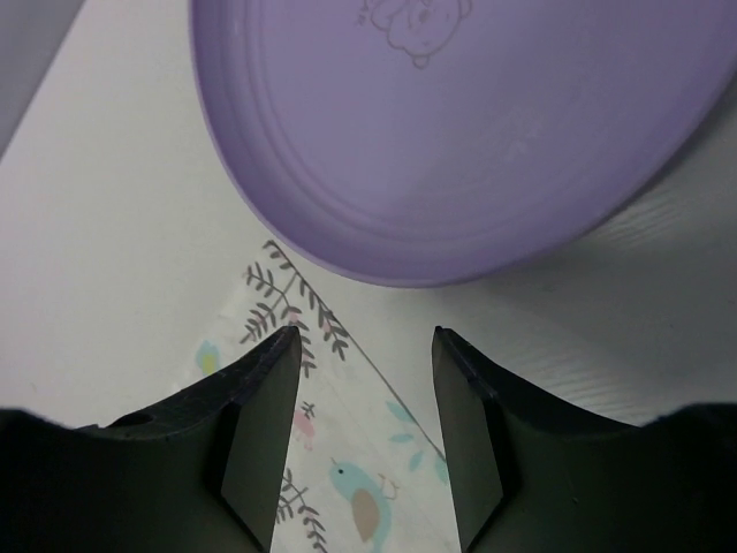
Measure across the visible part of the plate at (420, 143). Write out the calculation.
True size ≈ 17.2 cm
Edges: (215, 143), (681, 143)
Apparent size = 681 − 215 = 466 px
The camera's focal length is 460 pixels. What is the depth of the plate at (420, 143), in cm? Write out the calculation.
Depth = focal length × true size / apparent size = 460 × 17.2 / 466 = 17.0 cm
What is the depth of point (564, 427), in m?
0.066
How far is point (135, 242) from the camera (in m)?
0.300
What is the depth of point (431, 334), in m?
0.187
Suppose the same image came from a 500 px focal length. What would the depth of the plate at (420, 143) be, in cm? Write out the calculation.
Depth = focal length × true size / apparent size = 500 × 17.2 / 466 = 18.5 cm
